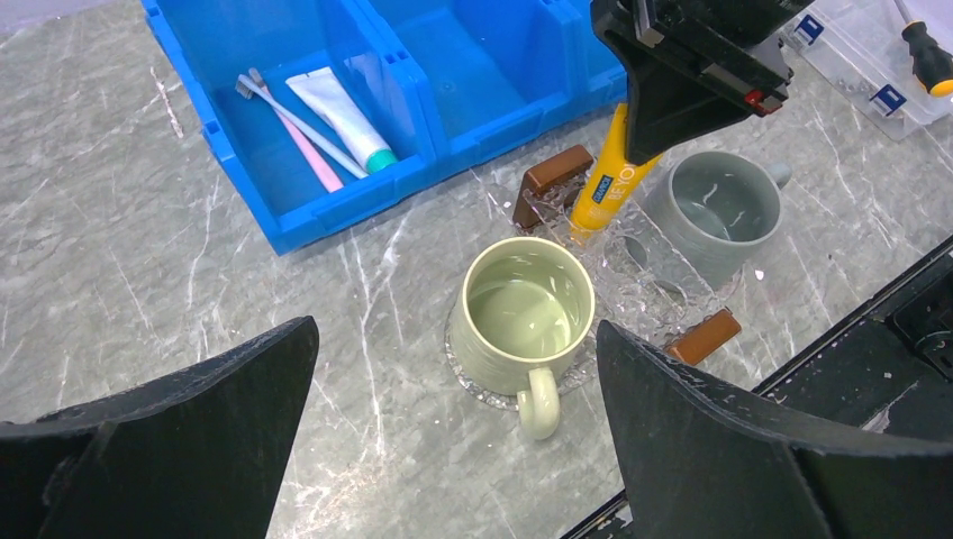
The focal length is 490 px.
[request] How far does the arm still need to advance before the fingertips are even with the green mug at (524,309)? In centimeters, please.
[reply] 15.3 centimeters
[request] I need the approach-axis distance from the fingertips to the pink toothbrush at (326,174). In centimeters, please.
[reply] 27.4 centimeters
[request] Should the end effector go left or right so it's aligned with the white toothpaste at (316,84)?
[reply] left
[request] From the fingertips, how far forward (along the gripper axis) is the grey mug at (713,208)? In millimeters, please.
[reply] 247 millimeters
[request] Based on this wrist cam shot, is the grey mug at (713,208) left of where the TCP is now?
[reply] no
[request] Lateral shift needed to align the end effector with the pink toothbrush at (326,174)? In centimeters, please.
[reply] 13.5 centimeters to the left
